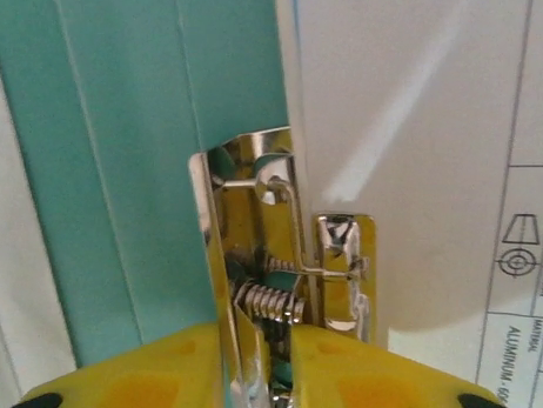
> Please report the distance between the lens and the metal clip at (277, 246).
3.2 inches
> Depth difference? the spot at pixel (27, 205) vs. the spot at pixel (179, 398).
1.1 inches
> Distance of the spot at pixel (282, 339) from the lens?
3.3 inches
> Estimate how far from the lens the spot at pixel (299, 366) is.
3.0 inches
> Give me the depth of the spot at pixel (182, 320).
3.9 inches
> Along the viewing direction, how far away is the spot at pixel (493, 289)?
3.2 inches
> the depth at the spot at pixel (414, 115)?
2.7 inches
